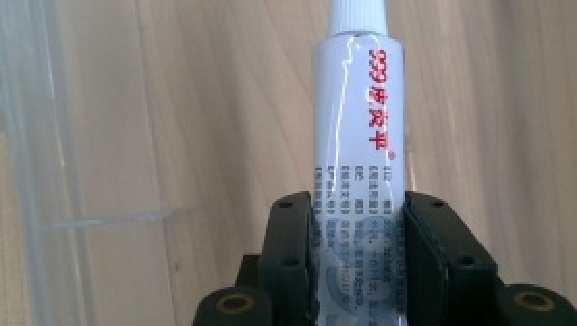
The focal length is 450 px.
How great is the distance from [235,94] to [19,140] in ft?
0.28

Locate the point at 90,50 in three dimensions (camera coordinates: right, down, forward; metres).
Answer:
(-0.077, -0.043, 0.184)

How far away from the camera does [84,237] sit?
179 mm

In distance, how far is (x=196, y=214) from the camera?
7.25 inches

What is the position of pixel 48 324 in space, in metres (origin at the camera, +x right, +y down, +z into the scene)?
(-0.093, 0.063, 0.175)

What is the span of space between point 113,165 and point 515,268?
17.9cm

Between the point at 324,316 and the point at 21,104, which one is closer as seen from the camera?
the point at 324,316

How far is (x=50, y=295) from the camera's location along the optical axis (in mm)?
176

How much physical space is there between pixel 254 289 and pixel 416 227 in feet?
0.12

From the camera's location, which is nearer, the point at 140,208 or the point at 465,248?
the point at 465,248

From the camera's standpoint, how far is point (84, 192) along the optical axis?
0.591 feet

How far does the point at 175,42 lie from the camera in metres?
0.19

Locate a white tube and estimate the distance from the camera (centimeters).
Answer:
[362,206], 9.7 centimeters

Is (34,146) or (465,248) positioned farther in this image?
(34,146)

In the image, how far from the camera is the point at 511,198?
197mm

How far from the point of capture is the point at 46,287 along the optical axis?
176 mm

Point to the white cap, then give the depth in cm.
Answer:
(358, 1), 11.7 cm

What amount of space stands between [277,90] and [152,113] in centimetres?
5.1

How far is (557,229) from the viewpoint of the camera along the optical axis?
199 mm
